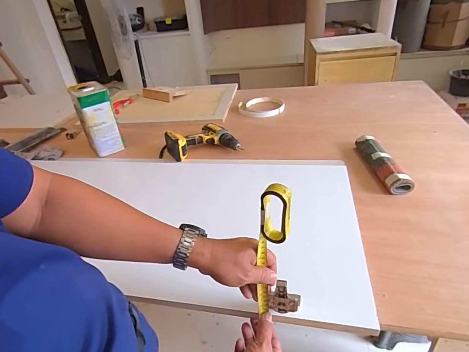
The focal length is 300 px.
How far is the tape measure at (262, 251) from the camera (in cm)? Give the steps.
Edge pixels: (277, 183), (267, 311)
Real size ~ 18.3 cm
Size in pixels = sqrt((277 - 267)**2 + (311 - 183)**2) = 128 px
Distance from the camera = focal length * real size / size in pixels = 300 * 18.3 / 128 = 42.9 cm
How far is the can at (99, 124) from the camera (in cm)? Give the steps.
Edge pixels: (84, 82), (111, 154)
Real size ~ 27.9 cm
Size in pixels = sqrt((111 - 84)**2 + (154 - 82)**2) = 77 px
Distance from the camera = focal length * real size / size in pixels = 300 * 27.9 / 77 = 108.7 cm
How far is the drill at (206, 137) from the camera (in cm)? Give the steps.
Edge pixels: (159, 155), (238, 140)
Real size ~ 28.2 cm
Size in pixels = sqrt((238 - 159)**2 + (155 - 140)**2) = 80 px
Distance from the camera = focal length * real size / size in pixels = 300 * 28.2 / 80 = 105.8 cm
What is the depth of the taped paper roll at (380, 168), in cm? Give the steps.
Edge pixels: (357, 138), (407, 193)
Real size ~ 20.5 cm
Size in pixels = sqrt((407 - 357)**2 + (193 - 138)**2) = 74 px
Distance from the camera = focal length * real size / size in pixels = 300 * 20.5 / 74 = 83.1 cm
